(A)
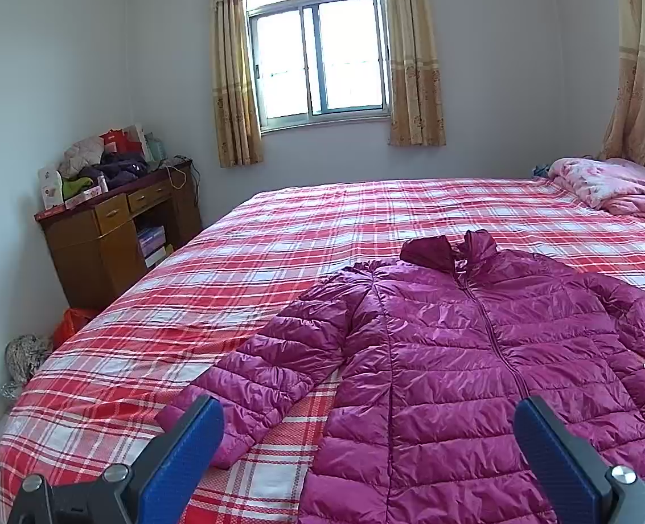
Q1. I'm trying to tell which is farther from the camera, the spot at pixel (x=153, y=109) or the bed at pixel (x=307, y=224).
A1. the spot at pixel (x=153, y=109)

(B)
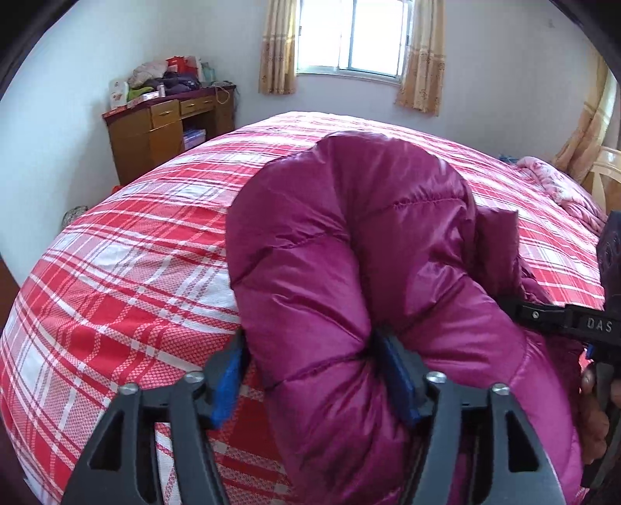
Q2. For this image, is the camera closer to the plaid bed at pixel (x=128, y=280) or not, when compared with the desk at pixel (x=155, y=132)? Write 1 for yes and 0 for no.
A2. 1

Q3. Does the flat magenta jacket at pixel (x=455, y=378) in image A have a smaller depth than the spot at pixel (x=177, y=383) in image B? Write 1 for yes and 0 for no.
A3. 0

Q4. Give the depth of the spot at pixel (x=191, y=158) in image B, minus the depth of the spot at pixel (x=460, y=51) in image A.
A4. -152 cm

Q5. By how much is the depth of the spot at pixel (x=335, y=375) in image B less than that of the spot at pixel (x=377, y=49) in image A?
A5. 207 cm

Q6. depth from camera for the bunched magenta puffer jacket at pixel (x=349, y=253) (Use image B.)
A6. 12 cm

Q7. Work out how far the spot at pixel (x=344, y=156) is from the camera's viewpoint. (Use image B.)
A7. 12 cm

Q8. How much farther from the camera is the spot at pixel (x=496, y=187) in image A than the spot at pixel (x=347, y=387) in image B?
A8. 122 cm

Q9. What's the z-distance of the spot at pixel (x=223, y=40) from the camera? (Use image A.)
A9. 212 cm

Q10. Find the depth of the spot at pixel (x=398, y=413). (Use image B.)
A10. 7 cm

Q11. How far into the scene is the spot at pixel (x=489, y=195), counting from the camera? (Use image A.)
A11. 121 cm

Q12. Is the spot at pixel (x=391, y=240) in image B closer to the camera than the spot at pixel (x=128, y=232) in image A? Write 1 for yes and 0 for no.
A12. 1

